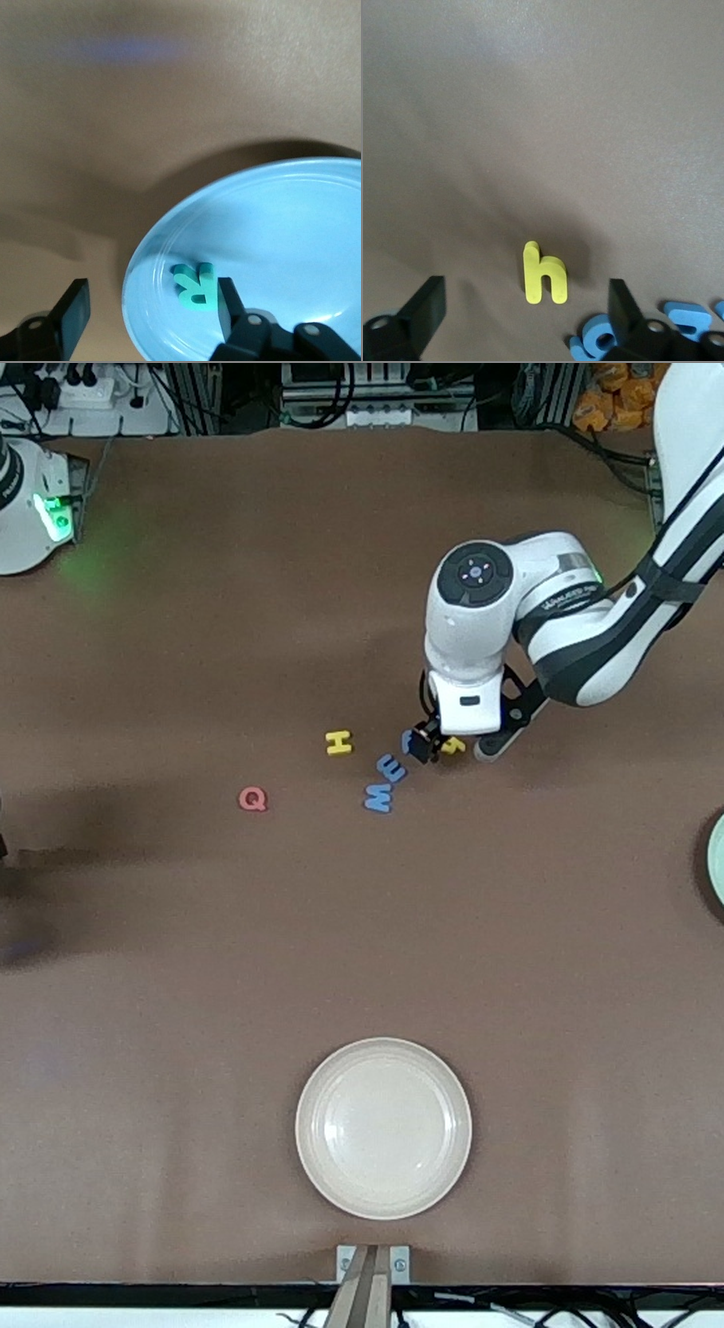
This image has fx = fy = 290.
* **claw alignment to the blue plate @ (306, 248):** Right: 9.0 centimeters and up: 1.9 centimeters
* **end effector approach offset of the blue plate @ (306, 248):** 0.9 centimeters
